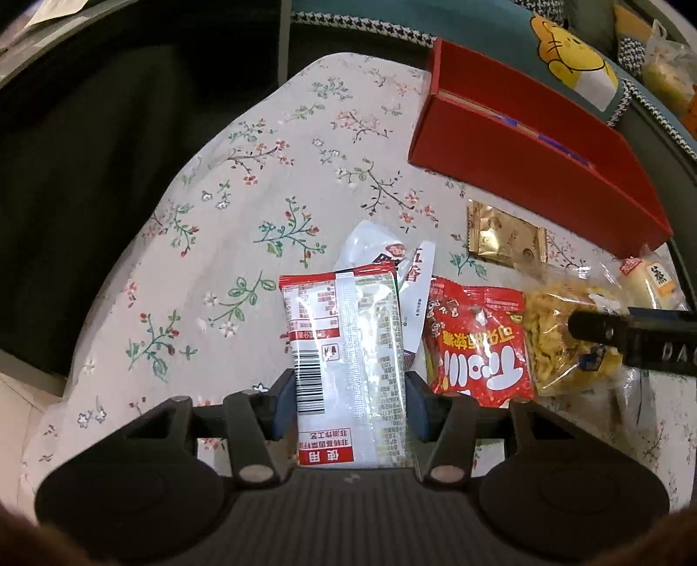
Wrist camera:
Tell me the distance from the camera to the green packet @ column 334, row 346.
I can't spot any green packet.

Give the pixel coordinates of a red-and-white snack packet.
column 344, row 348

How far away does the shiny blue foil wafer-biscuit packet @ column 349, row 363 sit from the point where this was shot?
I can't see the shiny blue foil wafer-biscuit packet here.

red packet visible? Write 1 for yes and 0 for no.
1

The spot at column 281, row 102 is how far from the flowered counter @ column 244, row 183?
4.9 in

